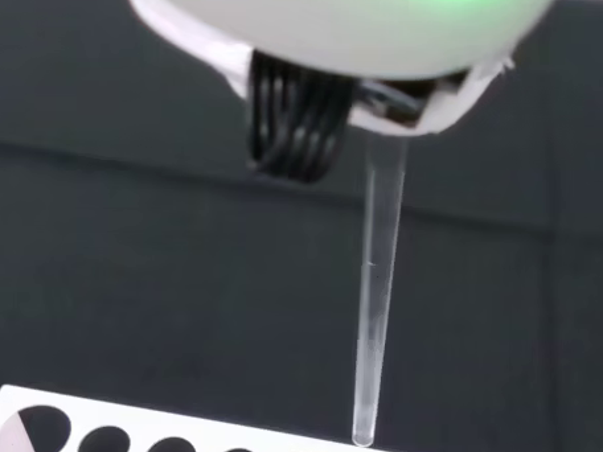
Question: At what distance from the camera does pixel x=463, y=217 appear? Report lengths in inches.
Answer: 22.6

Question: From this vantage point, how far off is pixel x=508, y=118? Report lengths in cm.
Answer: 65.5

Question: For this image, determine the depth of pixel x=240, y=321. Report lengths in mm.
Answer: 504

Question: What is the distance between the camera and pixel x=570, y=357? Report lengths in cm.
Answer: 49.2

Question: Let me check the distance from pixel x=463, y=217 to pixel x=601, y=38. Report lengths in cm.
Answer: 28.5

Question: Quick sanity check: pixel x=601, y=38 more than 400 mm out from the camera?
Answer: yes

